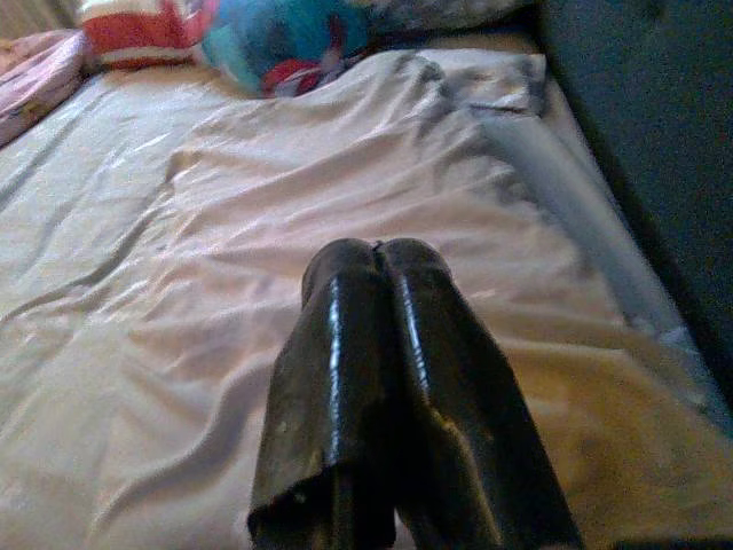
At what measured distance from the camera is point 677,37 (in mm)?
372

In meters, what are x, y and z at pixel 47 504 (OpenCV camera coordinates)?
(-0.263, 0.192, 0.378)

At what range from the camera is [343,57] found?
0.73 metres

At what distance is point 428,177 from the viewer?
39.0 centimetres

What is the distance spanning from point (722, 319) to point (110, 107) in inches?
42.30

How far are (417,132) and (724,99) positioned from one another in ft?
0.78

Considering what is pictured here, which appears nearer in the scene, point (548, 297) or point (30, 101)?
point (548, 297)

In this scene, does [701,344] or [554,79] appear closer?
[701,344]

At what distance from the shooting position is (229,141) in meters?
0.55

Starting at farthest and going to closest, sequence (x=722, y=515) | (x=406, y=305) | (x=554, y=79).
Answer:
(x=554, y=79)
(x=722, y=515)
(x=406, y=305)

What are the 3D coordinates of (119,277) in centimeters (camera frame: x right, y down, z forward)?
(-30.9, 0.8, 57.2)

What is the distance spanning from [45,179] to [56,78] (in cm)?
38.6

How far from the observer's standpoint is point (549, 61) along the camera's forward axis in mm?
733

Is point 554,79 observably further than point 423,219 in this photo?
Yes

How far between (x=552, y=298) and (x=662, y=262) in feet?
0.74

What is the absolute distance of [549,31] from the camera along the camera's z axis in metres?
0.72

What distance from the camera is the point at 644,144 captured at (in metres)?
0.44

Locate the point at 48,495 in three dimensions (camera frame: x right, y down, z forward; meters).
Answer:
(-0.265, 0.187, 0.382)

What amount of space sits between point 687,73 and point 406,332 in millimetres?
420

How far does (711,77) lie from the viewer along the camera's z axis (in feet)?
1.08

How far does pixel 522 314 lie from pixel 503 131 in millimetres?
420

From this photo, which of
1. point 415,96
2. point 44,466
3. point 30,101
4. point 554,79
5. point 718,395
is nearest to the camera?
point 718,395

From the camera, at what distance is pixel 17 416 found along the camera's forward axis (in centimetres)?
44.3
